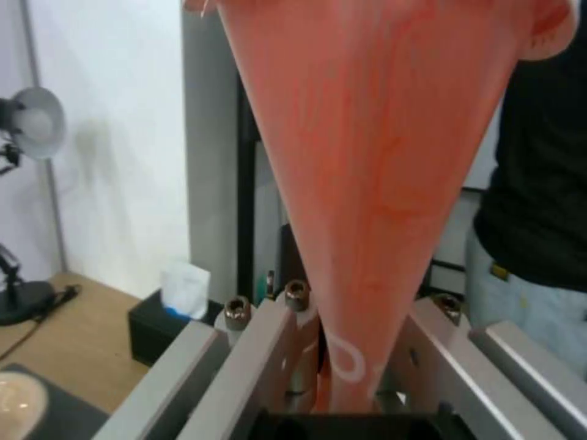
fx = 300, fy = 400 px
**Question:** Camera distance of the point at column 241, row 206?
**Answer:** It's roughly 83.0cm from the lens.

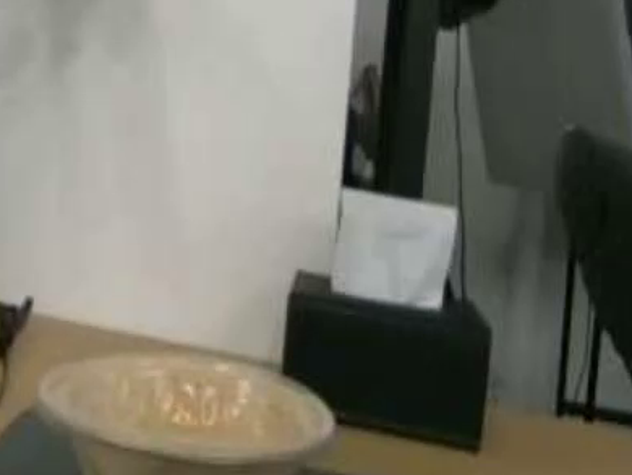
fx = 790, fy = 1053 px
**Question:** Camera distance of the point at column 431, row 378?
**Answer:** It's roughly 80.8cm from the lens.

